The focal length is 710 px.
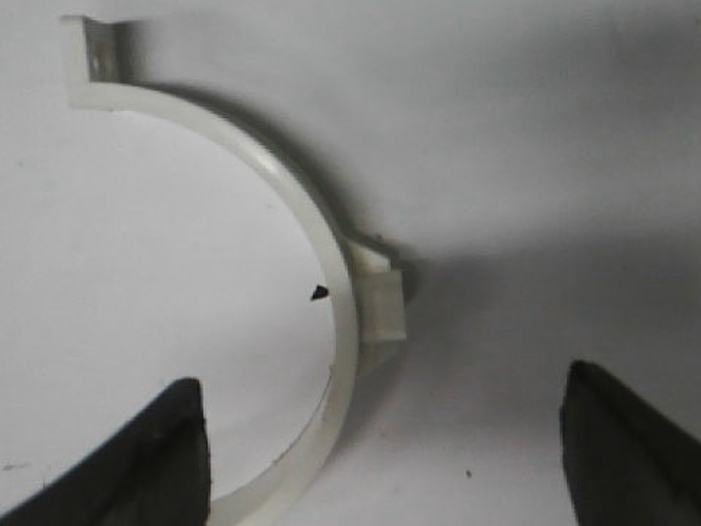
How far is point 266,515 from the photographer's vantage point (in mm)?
186

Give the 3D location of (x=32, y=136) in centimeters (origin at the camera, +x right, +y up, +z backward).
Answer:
(-8.5, 3.4, -19.3)

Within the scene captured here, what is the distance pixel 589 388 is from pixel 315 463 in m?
0.097

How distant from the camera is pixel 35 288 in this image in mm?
199

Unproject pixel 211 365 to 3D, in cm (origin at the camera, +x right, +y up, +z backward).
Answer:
(-3.9, -2.8, -20.1)

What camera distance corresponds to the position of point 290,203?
0.568 feet

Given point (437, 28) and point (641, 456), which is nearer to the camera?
point (641, 456)

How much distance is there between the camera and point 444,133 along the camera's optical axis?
188 millimetres

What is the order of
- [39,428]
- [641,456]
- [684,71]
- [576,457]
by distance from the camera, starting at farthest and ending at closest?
1. [39,428]
2. [684,71]
3. [576,457]
4. [641,456]

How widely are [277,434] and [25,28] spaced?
12.8 centimetres

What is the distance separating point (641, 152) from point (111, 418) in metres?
0.163

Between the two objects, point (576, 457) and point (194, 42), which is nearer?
point (576, 457)

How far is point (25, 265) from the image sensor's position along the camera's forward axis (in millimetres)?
198

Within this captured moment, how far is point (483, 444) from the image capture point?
0.201 metres

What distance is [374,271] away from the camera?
18.3 centimetres

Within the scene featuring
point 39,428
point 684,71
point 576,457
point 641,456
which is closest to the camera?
point 641,456

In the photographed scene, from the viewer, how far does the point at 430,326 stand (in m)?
0.197

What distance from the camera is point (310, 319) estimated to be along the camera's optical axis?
7.78 inches

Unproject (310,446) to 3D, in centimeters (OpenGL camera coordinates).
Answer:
(-1.0, -4.6, -18.3)

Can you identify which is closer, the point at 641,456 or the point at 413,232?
the point at 641,456

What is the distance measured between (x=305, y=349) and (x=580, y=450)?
104mm

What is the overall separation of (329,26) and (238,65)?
2.6 cm

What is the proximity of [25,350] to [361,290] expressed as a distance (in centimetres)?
9.6
